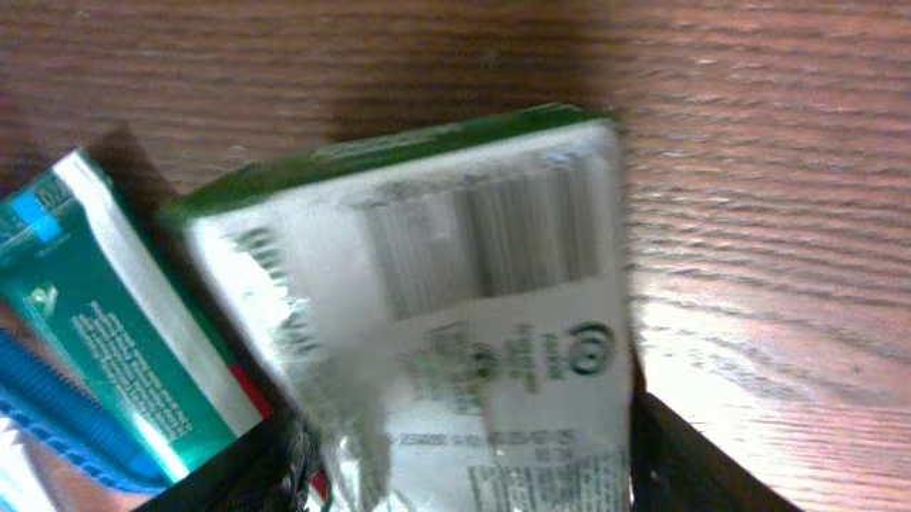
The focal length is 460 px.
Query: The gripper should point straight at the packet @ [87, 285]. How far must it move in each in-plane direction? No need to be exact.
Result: Left 71 millimetres, then up 29 millimetres.
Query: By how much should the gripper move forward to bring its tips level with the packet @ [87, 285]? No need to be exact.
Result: About 6 millimetres.
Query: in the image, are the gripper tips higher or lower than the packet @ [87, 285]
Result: Lower.
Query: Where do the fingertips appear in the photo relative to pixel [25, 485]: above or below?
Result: Above.
